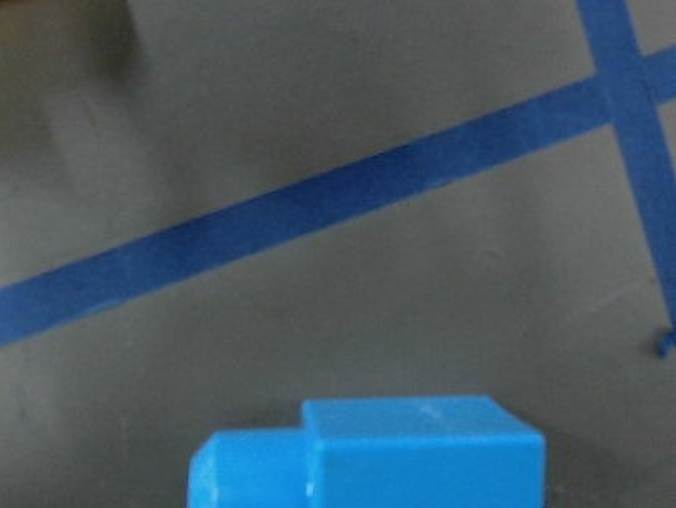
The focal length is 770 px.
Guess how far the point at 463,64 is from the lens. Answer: Looks like 5.9 inches.
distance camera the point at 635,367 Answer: The depth is 6.1 inches.
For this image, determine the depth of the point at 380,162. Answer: I'd say 5.8 inches.
